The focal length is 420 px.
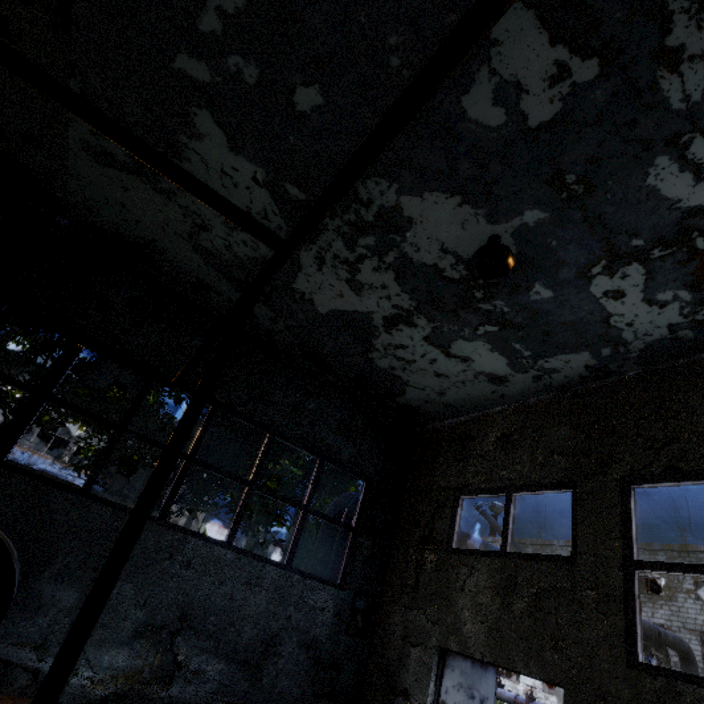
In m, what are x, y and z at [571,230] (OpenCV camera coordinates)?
(2.69, -1.48, 5.36)

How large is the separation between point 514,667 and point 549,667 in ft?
1.92

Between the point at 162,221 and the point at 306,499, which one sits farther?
the point at 306,499

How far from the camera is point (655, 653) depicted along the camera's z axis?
17.4 meters

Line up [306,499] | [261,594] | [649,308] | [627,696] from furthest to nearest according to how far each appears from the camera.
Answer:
1. [306,499]
2. [261,594]
3. [649,308]
4. [627,696]

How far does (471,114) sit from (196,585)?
318 inches

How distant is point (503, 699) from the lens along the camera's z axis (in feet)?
78.2

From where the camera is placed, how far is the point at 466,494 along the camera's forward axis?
8697mm

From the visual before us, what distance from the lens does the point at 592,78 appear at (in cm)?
407

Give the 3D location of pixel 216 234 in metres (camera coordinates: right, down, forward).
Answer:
(-2.29, -1.95, 7.18)

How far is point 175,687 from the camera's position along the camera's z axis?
6.49m

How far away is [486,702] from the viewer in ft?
23.8

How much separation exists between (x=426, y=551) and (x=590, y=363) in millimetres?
4906

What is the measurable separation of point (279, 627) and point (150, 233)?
7.62 metres

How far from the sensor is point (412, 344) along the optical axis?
8.21 meters

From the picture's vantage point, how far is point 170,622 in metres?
6.74

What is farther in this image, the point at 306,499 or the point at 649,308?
the point at 306,499

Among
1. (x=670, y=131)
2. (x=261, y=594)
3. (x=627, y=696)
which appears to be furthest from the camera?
(x=261, y=594)

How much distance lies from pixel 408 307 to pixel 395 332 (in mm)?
814

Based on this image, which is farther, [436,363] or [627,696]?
[436,363]

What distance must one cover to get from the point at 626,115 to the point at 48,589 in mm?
9396

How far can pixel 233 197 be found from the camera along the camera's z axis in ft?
21.0

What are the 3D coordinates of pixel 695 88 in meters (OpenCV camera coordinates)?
(3.02, -2.32, 3.92)
